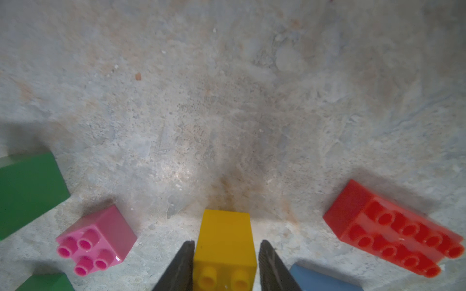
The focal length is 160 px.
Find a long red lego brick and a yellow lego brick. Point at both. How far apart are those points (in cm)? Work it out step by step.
Long red lego brick: at (368, 221), depth ≈ 9.5 cm
Yellow lego brick: at (225, 263), depth ≈ 7.3 cm
Offset in the image plane ≈ 8.3 cm
Depth offset = 9.5 - 7.3 = 2.2 cm
Total distance = √(offset in the image plane² + depth offset²) = √(8.3² + 2.2²) = 8.6 cm
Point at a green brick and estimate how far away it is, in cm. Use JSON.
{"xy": [33, 186], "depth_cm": 9.7}
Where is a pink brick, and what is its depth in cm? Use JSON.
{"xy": [97, 241], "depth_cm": 10.4}
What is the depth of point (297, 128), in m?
0.097
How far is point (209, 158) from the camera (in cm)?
10.4
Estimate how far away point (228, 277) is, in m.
0.074
